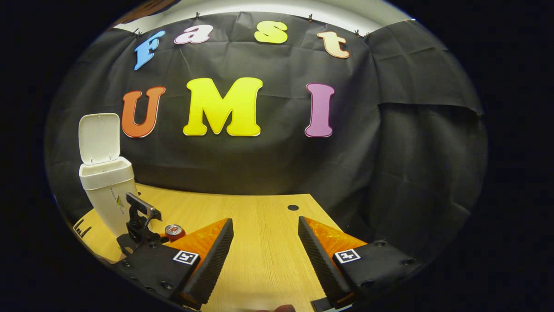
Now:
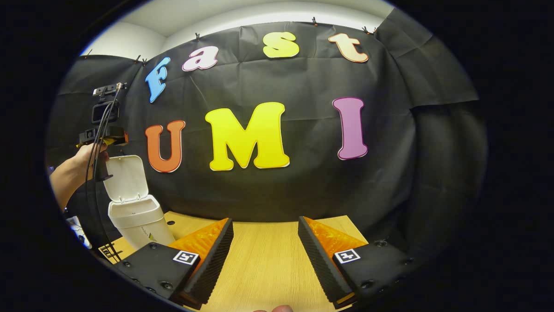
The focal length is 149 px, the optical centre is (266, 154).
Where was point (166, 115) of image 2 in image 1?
[148, 82]
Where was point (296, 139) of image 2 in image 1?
[269, 112]
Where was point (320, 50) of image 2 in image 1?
[306, 42]
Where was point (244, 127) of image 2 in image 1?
[222, 96]
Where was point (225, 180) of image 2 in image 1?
[195, 147]
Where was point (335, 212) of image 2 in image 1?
[298, 189]
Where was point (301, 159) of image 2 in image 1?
[270, 130]
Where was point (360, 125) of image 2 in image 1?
[328, 109]
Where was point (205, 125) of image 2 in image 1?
[185, 91]
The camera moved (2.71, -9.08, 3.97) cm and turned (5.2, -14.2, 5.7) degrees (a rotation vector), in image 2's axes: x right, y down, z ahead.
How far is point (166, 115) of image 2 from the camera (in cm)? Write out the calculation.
Same point in image 1: (148, 82)
Lens distortion: too large to triangulate
Depth ≈ 65.9 cm
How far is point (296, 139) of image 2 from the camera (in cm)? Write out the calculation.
Same point in image 1: (269, 112)
Lens distortion: too large to triangulate
Depth ≈ 61.5 cm
